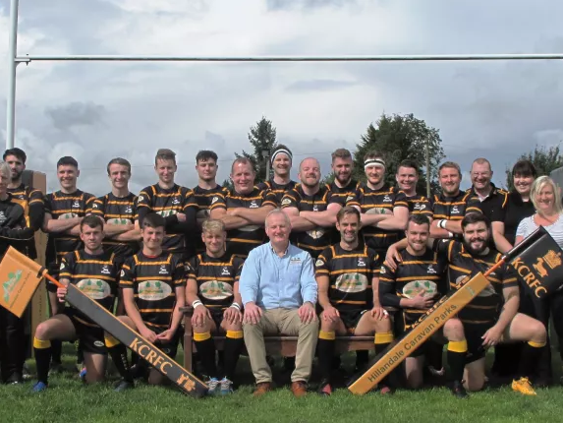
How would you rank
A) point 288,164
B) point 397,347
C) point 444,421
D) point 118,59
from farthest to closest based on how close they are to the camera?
1. point 118,59
2. point 288,164
3. point 397,347
4. point 444,421

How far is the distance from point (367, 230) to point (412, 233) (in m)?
0.71

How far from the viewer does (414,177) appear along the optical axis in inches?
248

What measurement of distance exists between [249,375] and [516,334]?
2.44m

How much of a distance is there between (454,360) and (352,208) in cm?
152

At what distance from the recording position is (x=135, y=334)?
17.3 ft

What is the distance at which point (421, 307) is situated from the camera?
5.47 m

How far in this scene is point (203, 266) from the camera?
5845mm

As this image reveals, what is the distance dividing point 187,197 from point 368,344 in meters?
2.26

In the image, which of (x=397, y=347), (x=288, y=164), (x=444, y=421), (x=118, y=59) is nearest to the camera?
(x=444, y=421)

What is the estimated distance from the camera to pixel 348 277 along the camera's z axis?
570 cm

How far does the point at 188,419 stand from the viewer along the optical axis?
14.6 ft

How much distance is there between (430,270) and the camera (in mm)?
5610

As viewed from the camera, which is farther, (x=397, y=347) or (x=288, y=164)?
(x=288, y=164)

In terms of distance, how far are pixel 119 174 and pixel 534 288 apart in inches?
158

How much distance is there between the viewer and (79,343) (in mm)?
6040

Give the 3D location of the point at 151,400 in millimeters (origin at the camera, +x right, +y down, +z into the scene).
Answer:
(-1000, 1458, 4981)

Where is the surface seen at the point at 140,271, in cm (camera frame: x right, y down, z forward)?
(-125, 54, 573)

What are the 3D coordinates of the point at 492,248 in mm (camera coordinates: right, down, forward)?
(1932, 337, 5921)

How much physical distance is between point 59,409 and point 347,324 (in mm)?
2427

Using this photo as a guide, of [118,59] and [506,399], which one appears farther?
[118,59]

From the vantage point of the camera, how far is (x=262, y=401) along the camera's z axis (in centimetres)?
494
